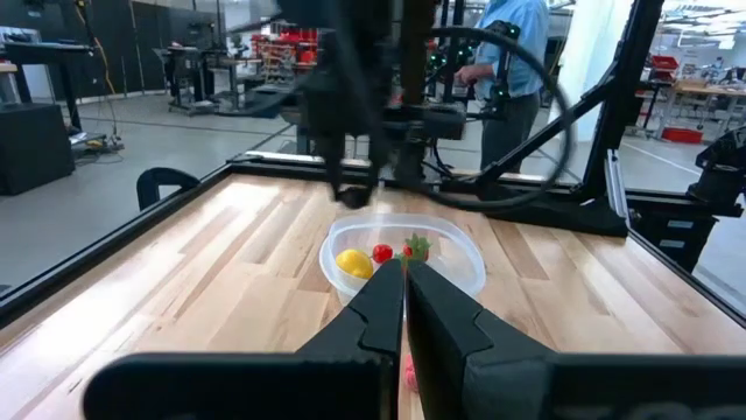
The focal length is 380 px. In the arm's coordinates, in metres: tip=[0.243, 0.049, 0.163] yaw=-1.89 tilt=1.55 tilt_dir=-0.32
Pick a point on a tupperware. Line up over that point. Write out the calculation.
Tupperware: at (459, 263)
Where the gripper would land: below the image
Error right in the image: about 0.105 m
Error up in the image: about 0.330 m
Image right, in the arm's axes = (cos(yaw), sin(yaw)) = (cos(-1.89), sin(-1.89)) = (-0.314, -0.949)
Image up, in the arm's axes = (-sin(yaw), cos(yaw)) = (0.949, -0.314)
Move = error right * image right + error up * image up = 0.105 * (-0.314, -0.949) + 0.330 * (0.949, -0.314) = (0.280, -0.203) m
Target = tip + move = (0.243, 0.049) + (0.280, -0.203) = (0.523, -0.154) m
Distance to move = sqrt(0.280^2 + (-0.203)^2) = 0.346 m
Lined up to begin with (within 0.02 m)? 0.346 >= 0.02, so no
